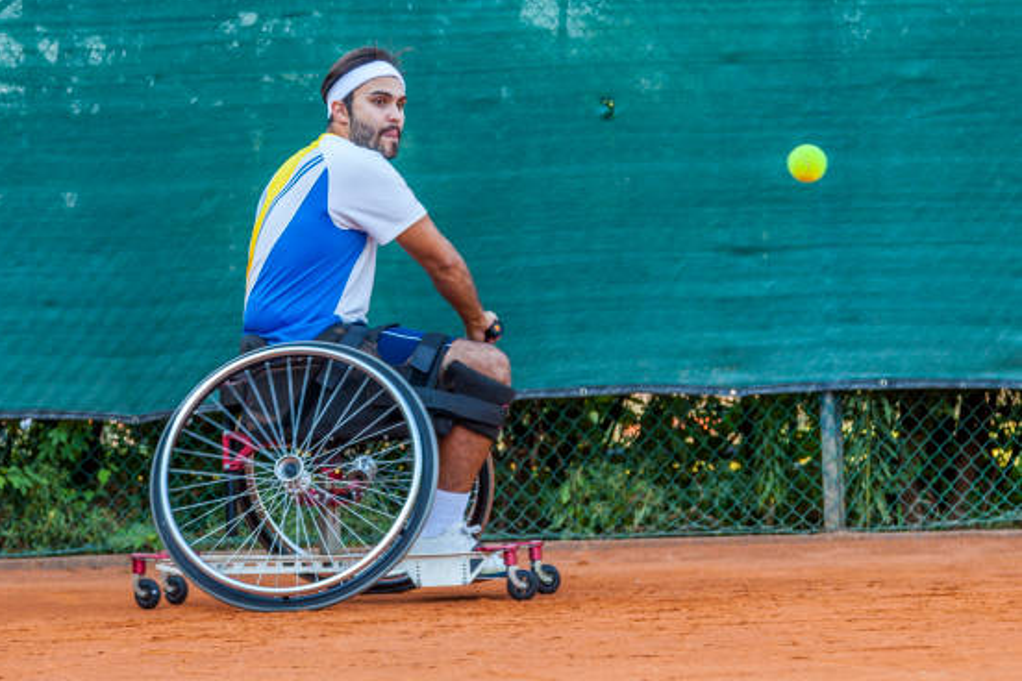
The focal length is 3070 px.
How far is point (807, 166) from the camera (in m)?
9.14
